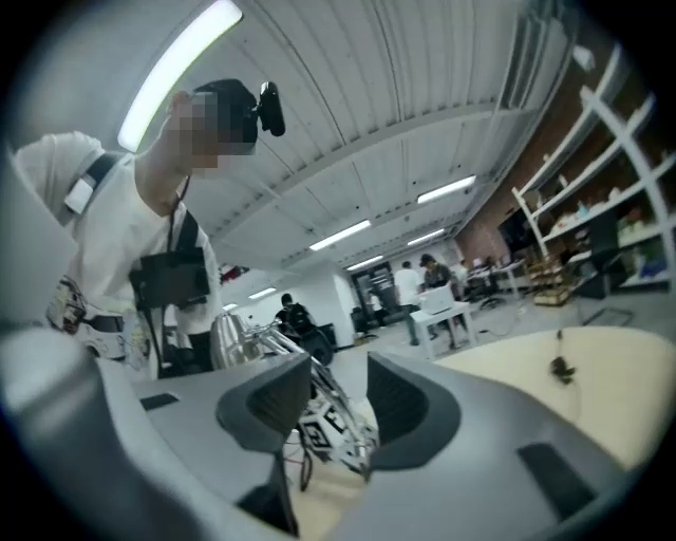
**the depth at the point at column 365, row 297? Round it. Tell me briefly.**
Around 5.3 m.

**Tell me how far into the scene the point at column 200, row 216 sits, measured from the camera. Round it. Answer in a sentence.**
I'd estimate 1.8 m.

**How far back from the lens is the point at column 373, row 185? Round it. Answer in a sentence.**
Its depth is about 2.4 m.

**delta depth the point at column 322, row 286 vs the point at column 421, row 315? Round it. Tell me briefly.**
Close to 2.9 m.

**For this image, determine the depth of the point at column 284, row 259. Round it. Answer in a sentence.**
Its depth is about 4.1 m.

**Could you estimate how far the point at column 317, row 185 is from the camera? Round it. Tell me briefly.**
Around 2.1 m.

